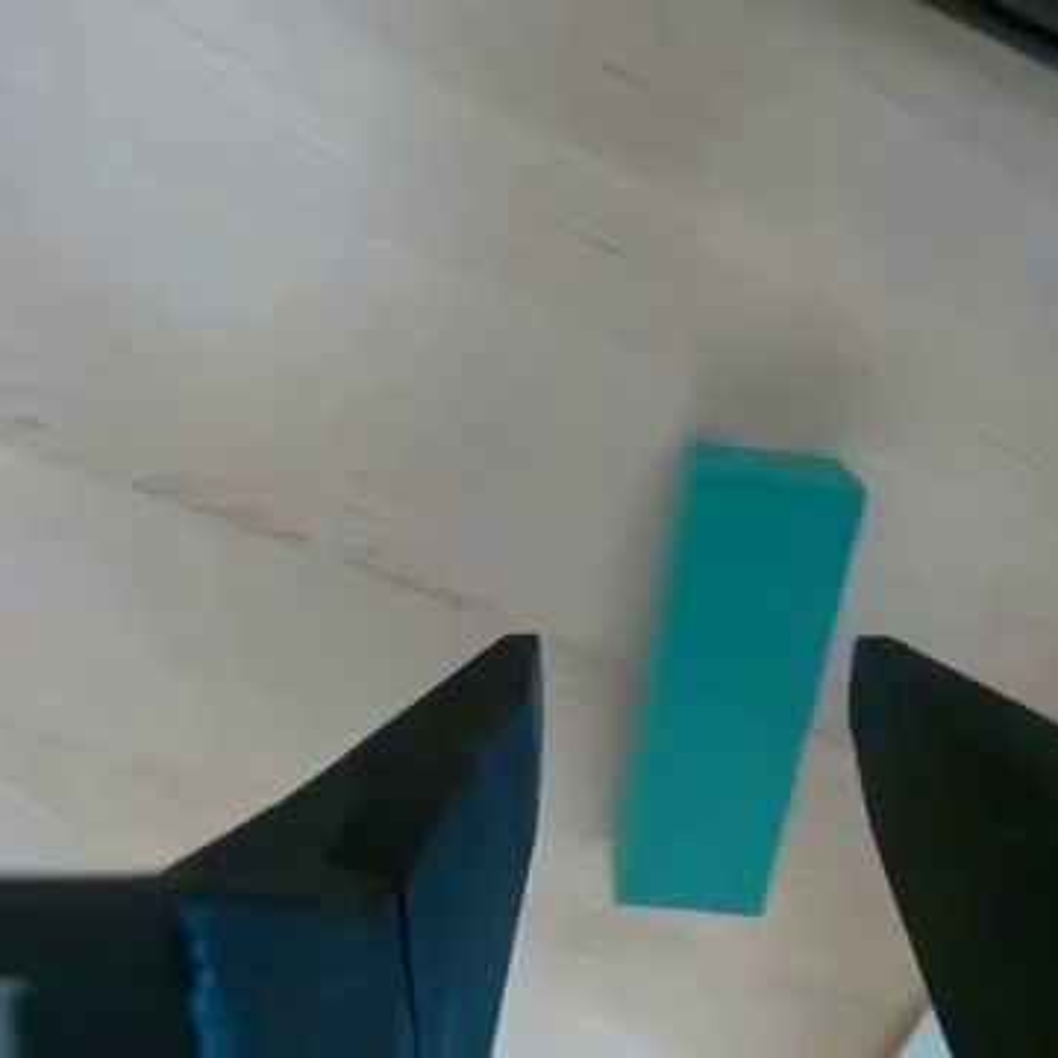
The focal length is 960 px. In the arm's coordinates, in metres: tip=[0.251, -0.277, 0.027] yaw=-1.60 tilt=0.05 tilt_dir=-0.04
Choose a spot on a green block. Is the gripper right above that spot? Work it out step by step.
Green block: pixel (768, 512)
Where the gripper would land: (674, 580)
Gap right in the picture: about 0.014 m
Gap up in the picture: about 0.010 m
Picture right, in the arm's axes = (cos(yaw), sin(yaw)) = (cos(-1.60), sin(-1.60)) = (-0.029, -1.000)
Picture up, in the arm's axes = (-sin(yaw), cos(yaw)) = (1.000, -0.029)
Move = gap right * picture right + gap up * picture up = 0.014 * (-0.029, -1.000) + 0.010 * (1.000, -0.029) = (0.010, -0.014) m
Target = tip + move = (0.251, -0.277) + (0.010, -0.014) = (0.261, -0.291) m
Distance to move = sqrt(0.010^2 + (-0.014)^2) = 0.017 m
Lined up (within 0.02 m)? 0.017 < 0.02, so yes
